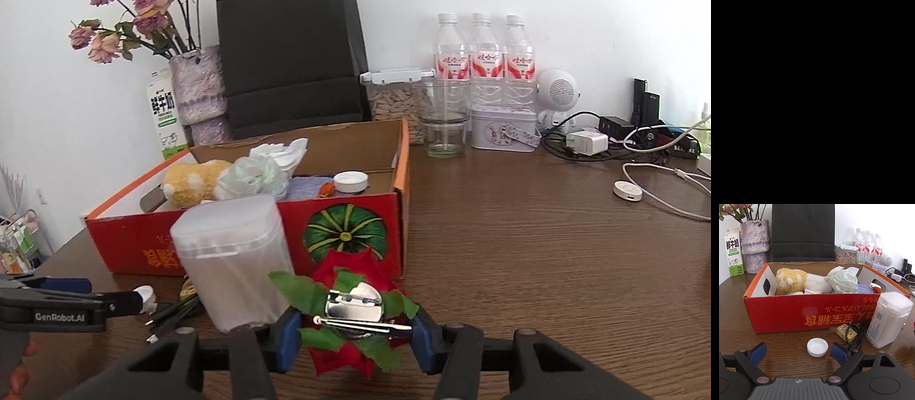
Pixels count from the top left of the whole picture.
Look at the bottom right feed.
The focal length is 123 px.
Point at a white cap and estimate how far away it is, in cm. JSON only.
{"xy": [817, 347], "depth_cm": 17.0}
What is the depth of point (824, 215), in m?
0.360
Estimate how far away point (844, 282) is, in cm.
22.9
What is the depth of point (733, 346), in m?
0.180
